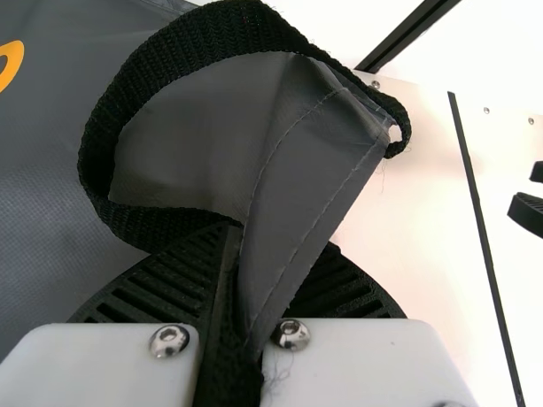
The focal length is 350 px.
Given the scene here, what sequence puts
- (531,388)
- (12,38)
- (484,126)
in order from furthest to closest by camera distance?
(484,126) > (531,388) > (12,38)

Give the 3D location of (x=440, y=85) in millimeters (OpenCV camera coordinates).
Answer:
(279, -195, 562)

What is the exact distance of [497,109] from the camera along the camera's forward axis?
24.75 inches

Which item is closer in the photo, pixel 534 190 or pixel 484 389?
pixel 484 389

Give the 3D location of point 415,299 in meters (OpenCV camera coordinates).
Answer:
(0.182, 0.122, 0.435)

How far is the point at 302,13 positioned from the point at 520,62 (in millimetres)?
362

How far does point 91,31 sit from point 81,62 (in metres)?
0.033

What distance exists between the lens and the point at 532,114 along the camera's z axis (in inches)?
26.68

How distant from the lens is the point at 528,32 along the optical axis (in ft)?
1.470

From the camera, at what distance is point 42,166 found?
23.8 centimetres

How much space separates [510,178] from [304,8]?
1.531 ft

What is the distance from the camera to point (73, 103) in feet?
0.837

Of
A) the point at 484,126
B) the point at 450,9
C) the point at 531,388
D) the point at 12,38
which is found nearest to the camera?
the point at 12,38

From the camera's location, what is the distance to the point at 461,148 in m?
0.555

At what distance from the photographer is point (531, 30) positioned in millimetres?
445

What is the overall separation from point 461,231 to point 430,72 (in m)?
0.247

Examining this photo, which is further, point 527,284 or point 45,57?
point 527,284

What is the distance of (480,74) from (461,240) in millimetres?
267

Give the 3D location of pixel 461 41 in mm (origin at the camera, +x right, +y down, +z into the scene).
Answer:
(257, -219, 457)

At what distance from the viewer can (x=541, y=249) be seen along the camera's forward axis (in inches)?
22.66

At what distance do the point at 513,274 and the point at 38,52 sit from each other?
2.137 feet

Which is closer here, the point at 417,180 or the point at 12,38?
the point at 12,38

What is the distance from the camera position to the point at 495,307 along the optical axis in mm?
492
